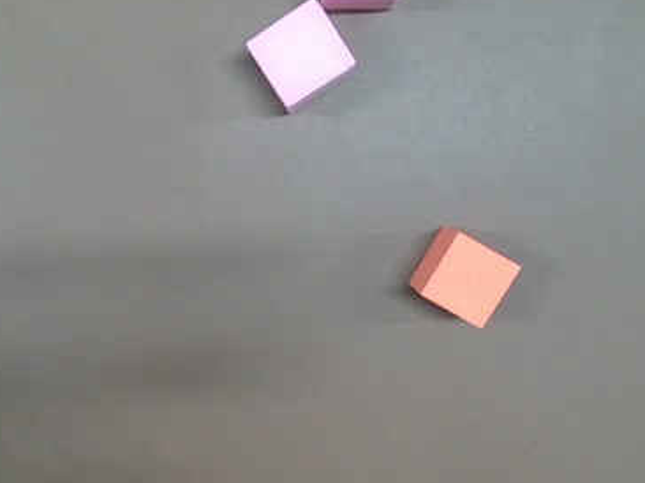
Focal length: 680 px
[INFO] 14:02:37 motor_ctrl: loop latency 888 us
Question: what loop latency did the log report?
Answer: The log reported a loop latency of 888 us.

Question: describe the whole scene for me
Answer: A plain grey surface fills the view, with an orange block right of centre and a light purple block near the top. Part of another purple object is cut off by the top edge. The rest of the surface is empty apart from some soft shadows.

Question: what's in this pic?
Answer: A few small coloured blocks sit on a plain grey surface.

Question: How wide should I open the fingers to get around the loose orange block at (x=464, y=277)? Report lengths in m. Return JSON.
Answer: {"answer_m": 0.075}

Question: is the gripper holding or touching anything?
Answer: No gripper visible, nothing seen held

